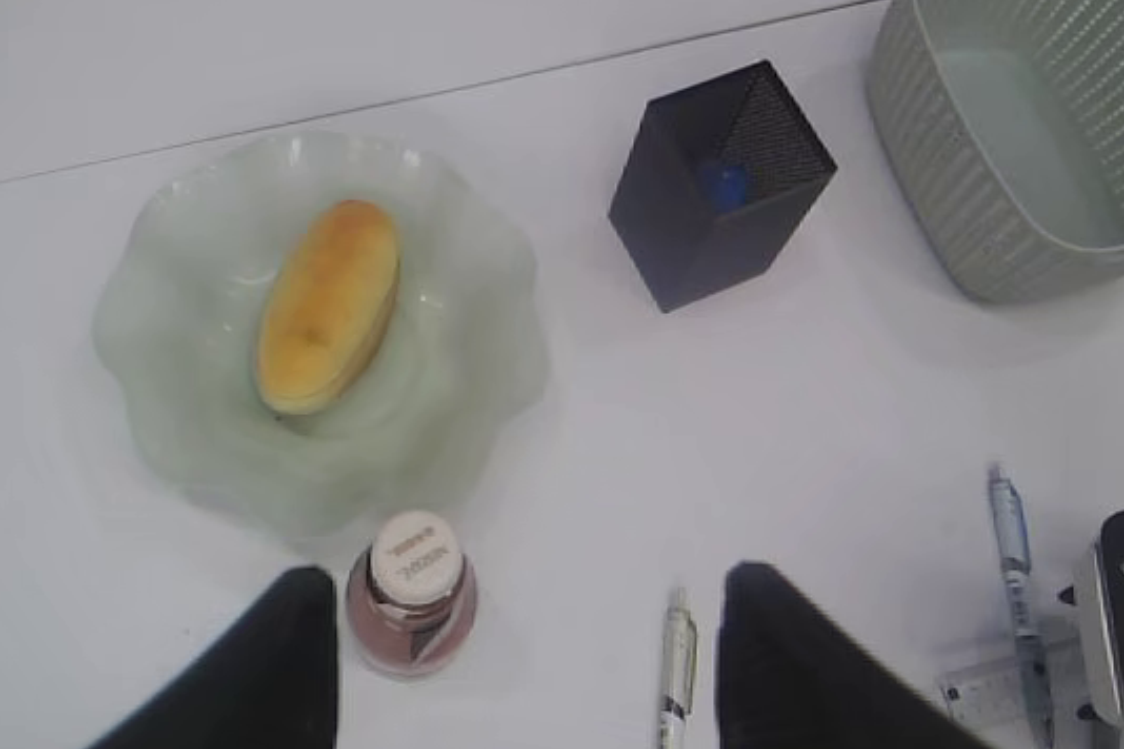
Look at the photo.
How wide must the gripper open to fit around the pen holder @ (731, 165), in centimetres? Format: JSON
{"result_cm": 12}
